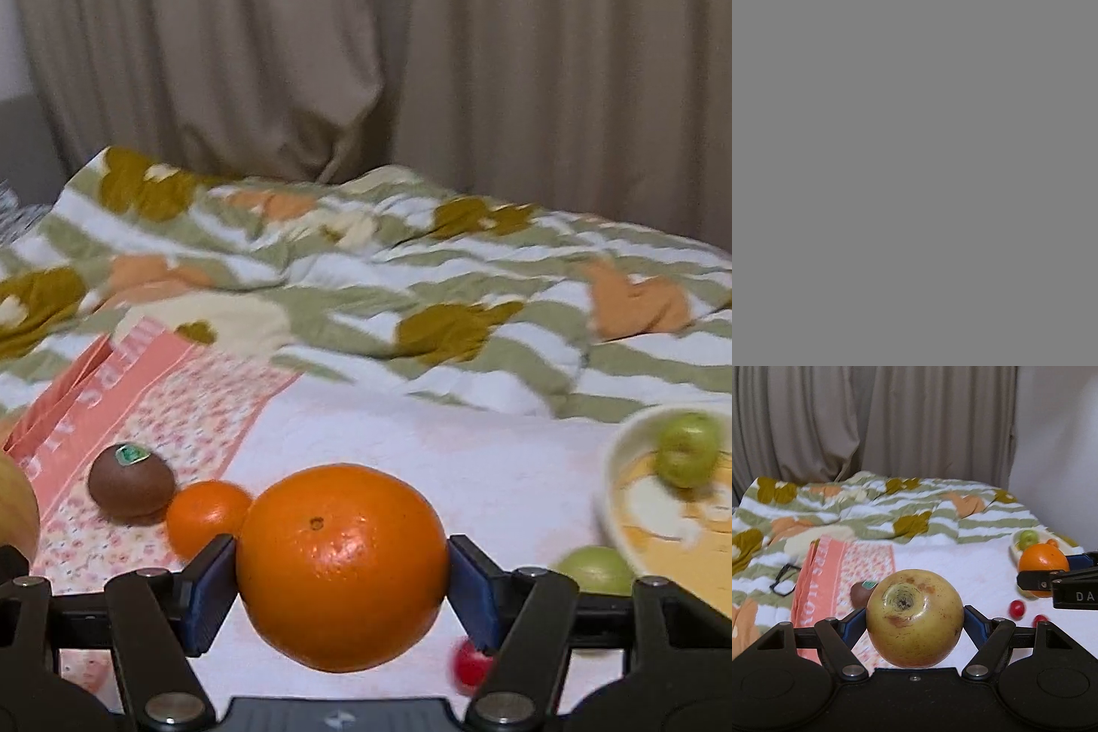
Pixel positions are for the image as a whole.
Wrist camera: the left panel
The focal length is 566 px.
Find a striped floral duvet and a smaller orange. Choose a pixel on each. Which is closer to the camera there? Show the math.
Striped floral duvet: pixel (406, 310), depth ≈ 87.8 cm
Smaller orange: pixel (206, 517), depth ≈ 31.7 cm
Comparison: 31.7 < 87.8
Answer: smaller orange
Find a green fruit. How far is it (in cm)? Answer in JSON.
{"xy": [687, 449], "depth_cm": 32.7}
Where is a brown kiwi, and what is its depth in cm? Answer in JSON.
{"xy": [129, 483], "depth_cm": 35.2}
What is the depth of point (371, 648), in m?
0.12
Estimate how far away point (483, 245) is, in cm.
107.6
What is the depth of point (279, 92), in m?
1.26
